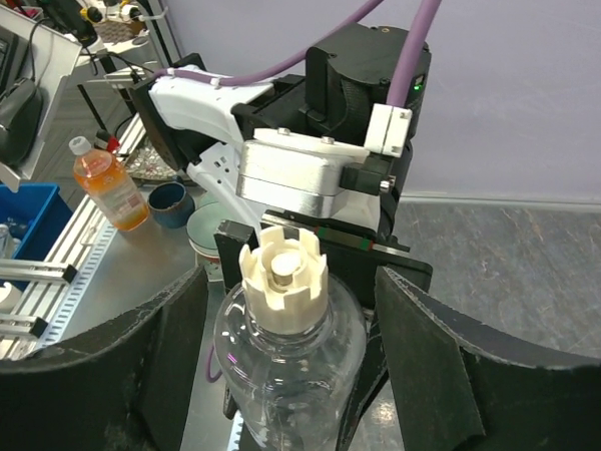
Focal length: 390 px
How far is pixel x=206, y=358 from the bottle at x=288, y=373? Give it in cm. 51.3 cm
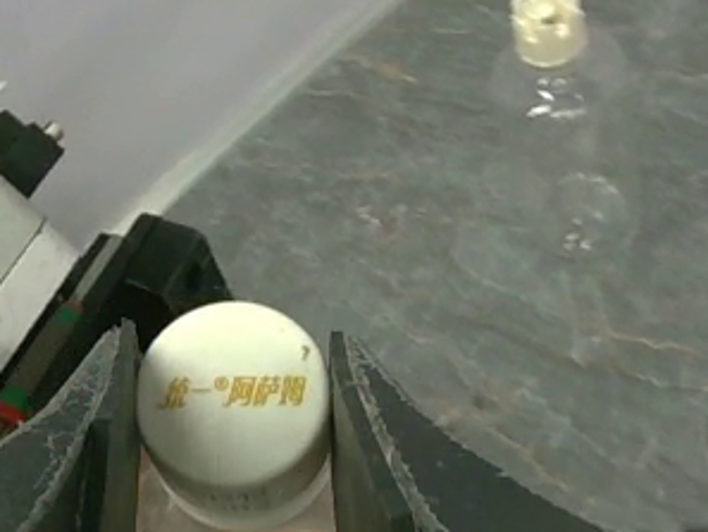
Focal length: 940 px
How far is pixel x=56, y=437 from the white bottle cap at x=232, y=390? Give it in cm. 3.1 cm
